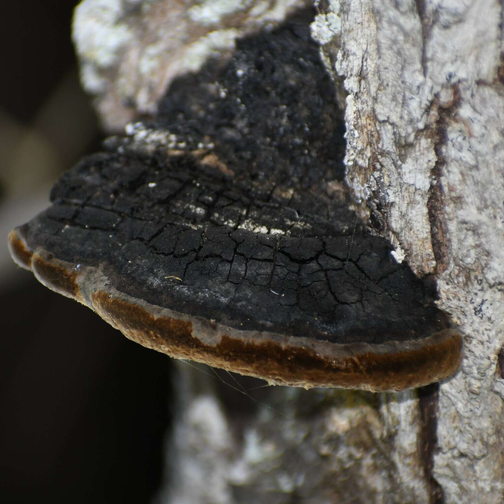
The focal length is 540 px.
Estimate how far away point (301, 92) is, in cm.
22.0
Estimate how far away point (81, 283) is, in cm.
18.6
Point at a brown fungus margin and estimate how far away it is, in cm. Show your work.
Pixel: (251, 343)
Endpoints: (12, 256), (449, 374)
Apparent span = √((449 - 12)² + (374 - 256)²) = 453 px
Physical span ≈ 13.5 cm
Depth = focal length · physical span / apparent span = 540 · 13.5 / 453 = 16.1 cm
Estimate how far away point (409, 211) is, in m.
0.187
